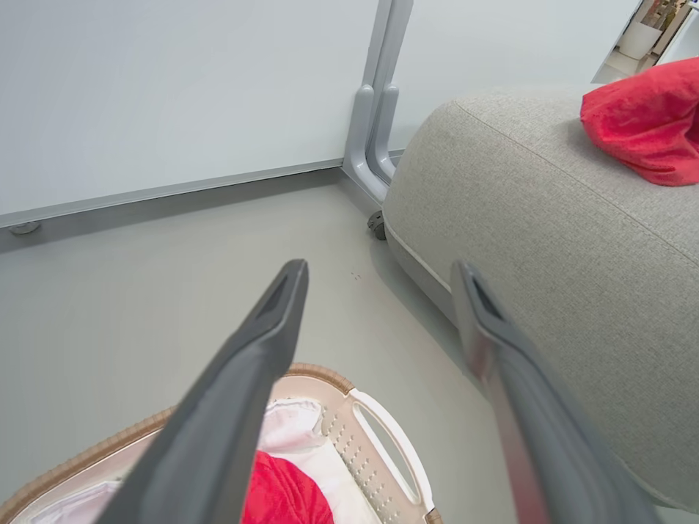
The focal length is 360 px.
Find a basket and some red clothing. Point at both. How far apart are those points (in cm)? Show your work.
Basket: at (402, 503), depth ≈ 31.1 cm
Red clothing: at (663, 116), depth ≈ 34.5 cm
Offset in the image plane ≈ 43.9 cm
Depth offset = 34.5 - 31.1 = 3.4 cm
Total distance = sqrt(offset in the image plane^2 + depth offset^2) = sqrt(43.9^2 + 3.4^2) = 44.0 cm
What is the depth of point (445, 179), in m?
0.473
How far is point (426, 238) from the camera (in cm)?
52.2
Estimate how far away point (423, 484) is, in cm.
28.9
